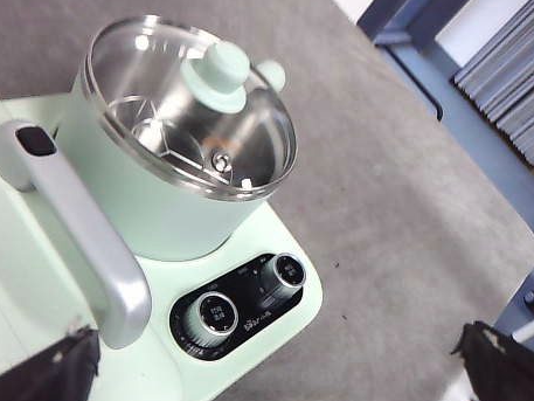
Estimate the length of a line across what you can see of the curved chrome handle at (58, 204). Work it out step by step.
True span ≈ 13.8 cm
Opposite edges: (6, 123), (141, 332)
Span in pixels = sqrt((141 - 6)^2 + (332 - 123)^2) = 249 px
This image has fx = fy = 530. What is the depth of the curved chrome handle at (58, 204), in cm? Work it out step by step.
Depth = focal length * true span / span in pixels = 530 * 13.8 / 249 = 29.4 cm
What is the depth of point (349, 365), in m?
0.504
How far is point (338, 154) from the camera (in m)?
0.709
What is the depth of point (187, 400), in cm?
32.9
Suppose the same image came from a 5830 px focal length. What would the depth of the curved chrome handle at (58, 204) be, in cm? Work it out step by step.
Depth = focal length * true span / span in pixels = 5830 * 13.8 / 249 = 323.1 cm
